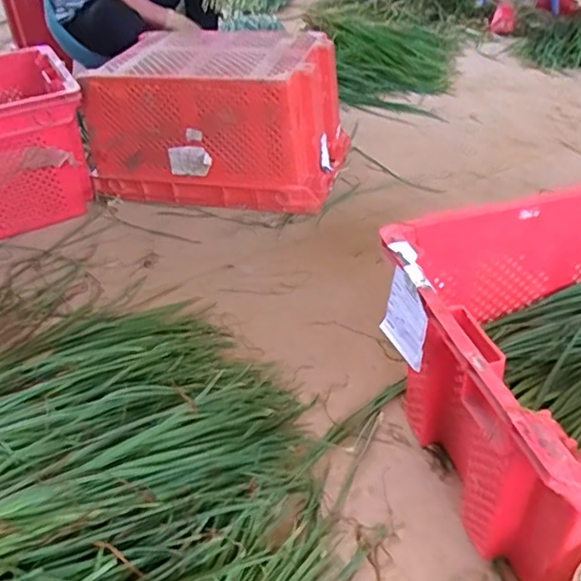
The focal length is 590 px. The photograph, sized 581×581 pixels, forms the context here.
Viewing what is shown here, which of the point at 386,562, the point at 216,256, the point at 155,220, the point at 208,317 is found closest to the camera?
the point at 386,562

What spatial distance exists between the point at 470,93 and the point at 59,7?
1.43m

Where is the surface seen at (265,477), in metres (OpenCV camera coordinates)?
(-0.036, 0.265, 0.841)

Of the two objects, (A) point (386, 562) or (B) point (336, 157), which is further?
(B) point (336, 157)

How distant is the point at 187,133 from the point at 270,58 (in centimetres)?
26.5

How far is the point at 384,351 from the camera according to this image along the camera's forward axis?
1080mm

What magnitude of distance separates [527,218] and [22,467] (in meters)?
0.77

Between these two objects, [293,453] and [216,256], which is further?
[216,256]

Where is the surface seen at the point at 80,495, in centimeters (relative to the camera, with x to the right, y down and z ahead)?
(-26.6, 25.9, 75.2)

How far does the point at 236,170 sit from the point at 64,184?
0.44 metres

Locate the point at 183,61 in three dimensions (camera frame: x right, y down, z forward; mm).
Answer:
(-269, -574, 1488)

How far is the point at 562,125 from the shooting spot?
179.6 centimetres

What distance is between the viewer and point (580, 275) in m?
0.95

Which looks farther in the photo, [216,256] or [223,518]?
[216,256]

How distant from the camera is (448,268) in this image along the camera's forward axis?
868 millimetres

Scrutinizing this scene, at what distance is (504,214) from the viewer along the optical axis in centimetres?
83.4

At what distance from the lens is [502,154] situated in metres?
1.72

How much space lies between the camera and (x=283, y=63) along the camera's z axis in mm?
1400

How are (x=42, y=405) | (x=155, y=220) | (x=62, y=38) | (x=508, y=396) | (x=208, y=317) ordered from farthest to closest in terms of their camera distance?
(x=62, y=38) → (x=155, y=220) → (x=208, y=317) → (x=42, y=405) → (x=508, y=396)

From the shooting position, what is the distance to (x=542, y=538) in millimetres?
647

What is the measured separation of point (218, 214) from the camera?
1496mm

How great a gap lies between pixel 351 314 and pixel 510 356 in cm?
39.2

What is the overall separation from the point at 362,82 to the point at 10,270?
1.35m
